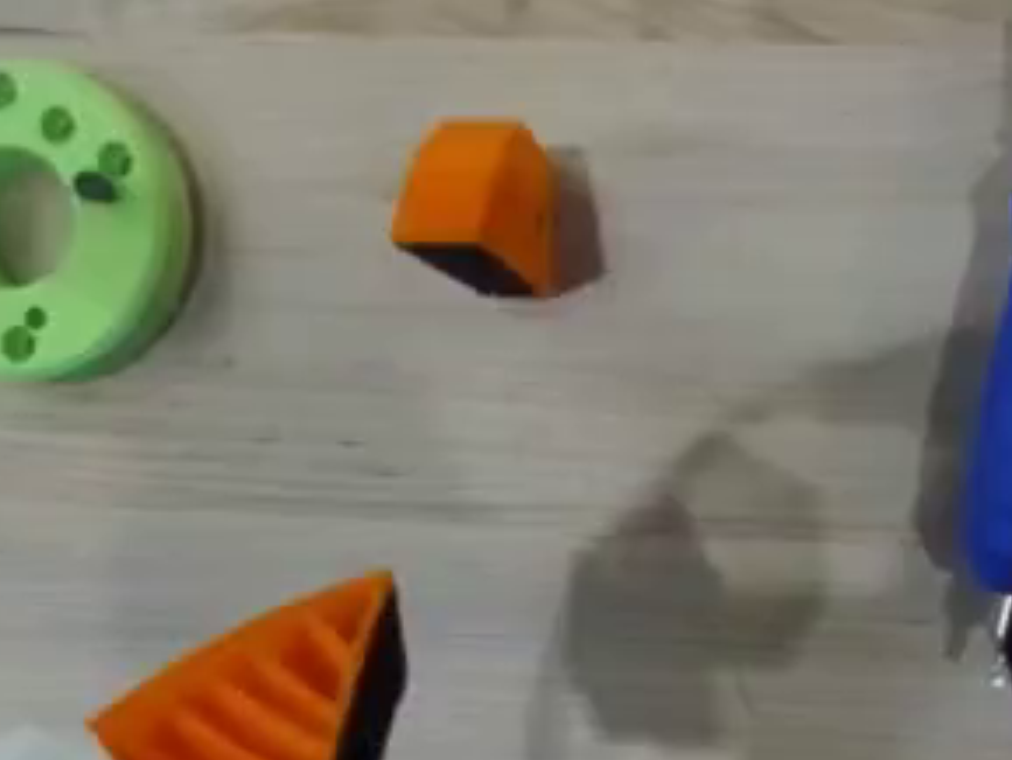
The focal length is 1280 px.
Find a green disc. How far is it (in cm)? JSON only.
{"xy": [8, 120], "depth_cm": 34.9}
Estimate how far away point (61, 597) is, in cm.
37.8
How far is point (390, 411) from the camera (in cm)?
36.6
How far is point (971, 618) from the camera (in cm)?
35.6
